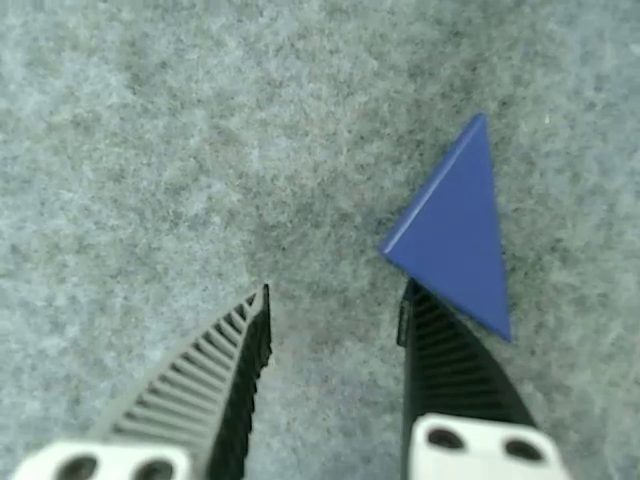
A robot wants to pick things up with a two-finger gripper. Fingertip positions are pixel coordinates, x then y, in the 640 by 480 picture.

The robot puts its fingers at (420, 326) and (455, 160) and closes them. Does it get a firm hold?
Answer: No

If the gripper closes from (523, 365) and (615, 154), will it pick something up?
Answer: No

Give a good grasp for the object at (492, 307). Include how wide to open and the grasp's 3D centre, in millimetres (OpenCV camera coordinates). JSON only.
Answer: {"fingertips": [[342, 258], [525, 222]], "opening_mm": 57, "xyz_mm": [35, 0, 136]}

